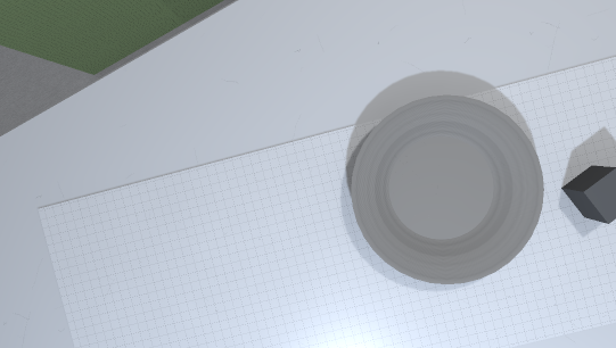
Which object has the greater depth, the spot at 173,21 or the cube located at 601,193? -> spot at 173,21
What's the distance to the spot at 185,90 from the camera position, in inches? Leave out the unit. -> 17.4
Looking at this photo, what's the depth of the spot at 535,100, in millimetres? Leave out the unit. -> 450
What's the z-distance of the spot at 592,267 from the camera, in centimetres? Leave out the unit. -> 46.2
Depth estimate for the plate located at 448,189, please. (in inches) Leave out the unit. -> 17.7
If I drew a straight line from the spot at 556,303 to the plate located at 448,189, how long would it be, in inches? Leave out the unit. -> 5.7
